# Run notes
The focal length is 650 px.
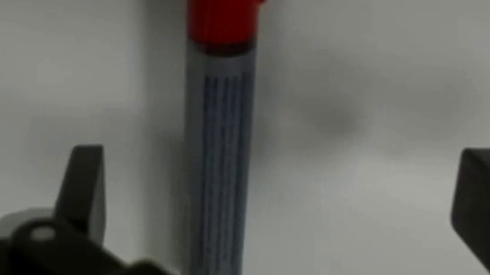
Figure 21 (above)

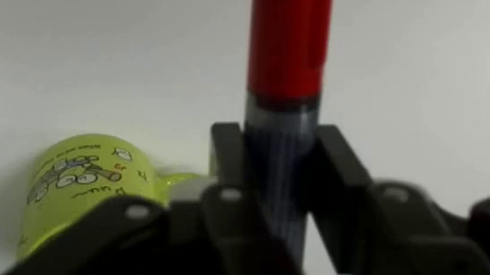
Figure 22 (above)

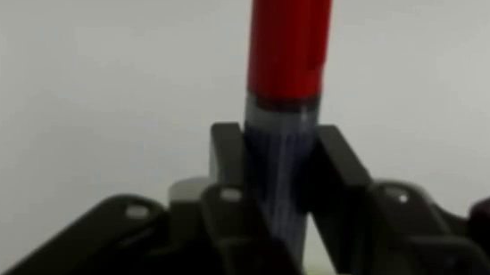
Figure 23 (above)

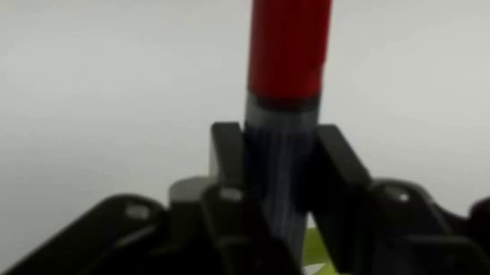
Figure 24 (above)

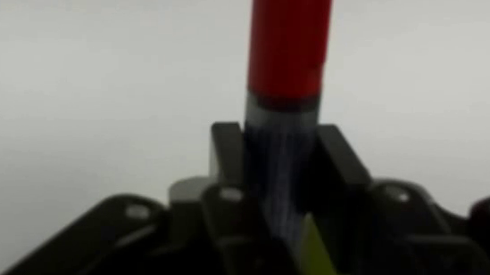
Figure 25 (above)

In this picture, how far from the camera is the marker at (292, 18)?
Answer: 142 mm
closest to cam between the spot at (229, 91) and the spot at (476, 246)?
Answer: the spot at (476, 246)
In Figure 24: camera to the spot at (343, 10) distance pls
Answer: 353 mm
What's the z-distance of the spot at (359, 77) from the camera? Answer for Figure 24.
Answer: 354 mm
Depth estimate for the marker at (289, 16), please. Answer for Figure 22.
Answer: 139 mm
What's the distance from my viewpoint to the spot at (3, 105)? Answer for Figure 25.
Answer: 257 mm
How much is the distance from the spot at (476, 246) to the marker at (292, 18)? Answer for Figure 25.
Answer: 59 mm
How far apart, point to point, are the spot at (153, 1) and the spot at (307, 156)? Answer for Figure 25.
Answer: 161 mm
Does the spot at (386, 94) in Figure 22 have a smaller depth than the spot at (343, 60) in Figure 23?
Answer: no
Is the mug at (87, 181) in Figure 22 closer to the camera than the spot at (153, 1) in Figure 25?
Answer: no
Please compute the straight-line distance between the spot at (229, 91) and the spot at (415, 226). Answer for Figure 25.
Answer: 192 mm
